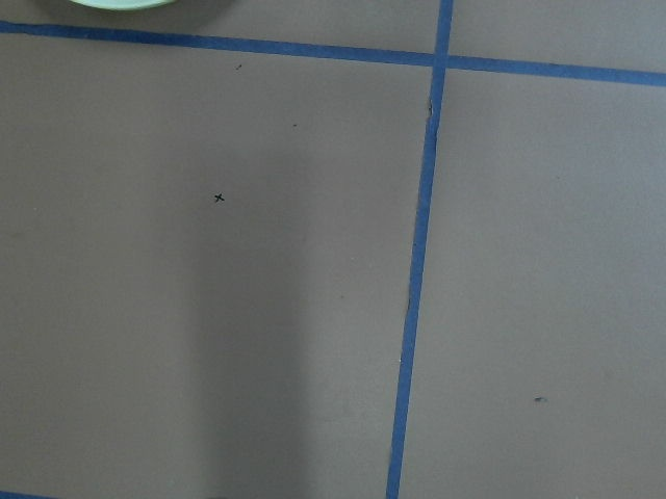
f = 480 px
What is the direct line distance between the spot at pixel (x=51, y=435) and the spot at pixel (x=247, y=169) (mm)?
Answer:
281 mm.
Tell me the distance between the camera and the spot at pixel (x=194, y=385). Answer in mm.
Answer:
400 mm.
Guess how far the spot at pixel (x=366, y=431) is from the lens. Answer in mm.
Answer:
395 mm.
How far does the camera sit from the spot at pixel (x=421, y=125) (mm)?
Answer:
381 mm.
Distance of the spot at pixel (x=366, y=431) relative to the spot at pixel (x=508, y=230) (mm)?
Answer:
200 mm.
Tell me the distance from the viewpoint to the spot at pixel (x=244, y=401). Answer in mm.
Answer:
399 mm.
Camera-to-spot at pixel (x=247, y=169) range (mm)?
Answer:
390 mm.
